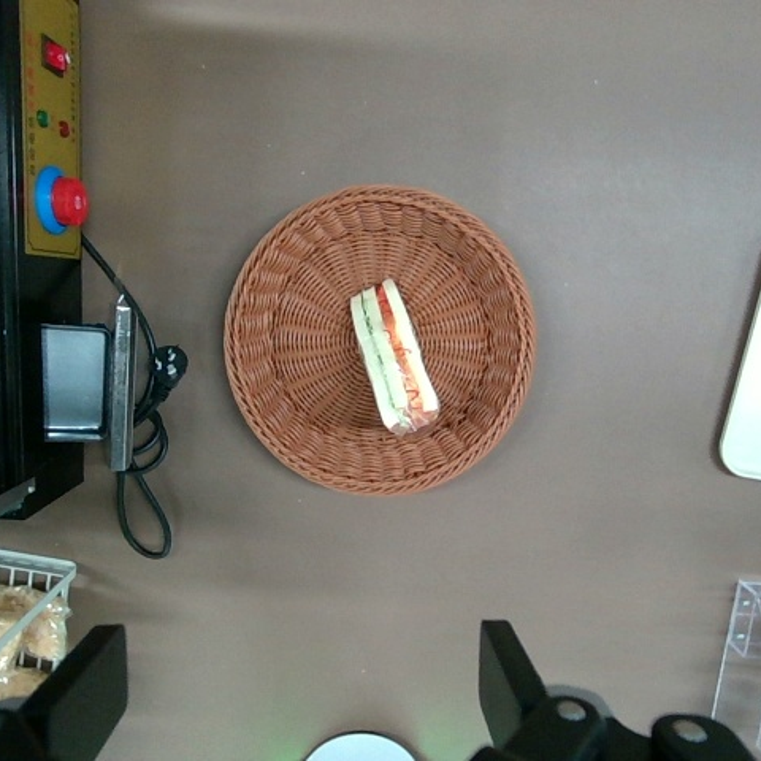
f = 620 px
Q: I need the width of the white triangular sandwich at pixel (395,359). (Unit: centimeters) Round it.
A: 5 cm, roughly.
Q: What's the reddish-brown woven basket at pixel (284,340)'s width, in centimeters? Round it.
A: The reddish-brown woven basket at pixel (284,340): about 29 cm.
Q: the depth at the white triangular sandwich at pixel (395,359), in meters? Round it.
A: That's 0.54 m.
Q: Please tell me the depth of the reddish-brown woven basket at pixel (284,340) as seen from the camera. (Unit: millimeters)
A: 618 mm, roughly.
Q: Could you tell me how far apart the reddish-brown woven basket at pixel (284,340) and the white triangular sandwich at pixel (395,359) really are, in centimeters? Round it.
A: The distance is about 14 cm.
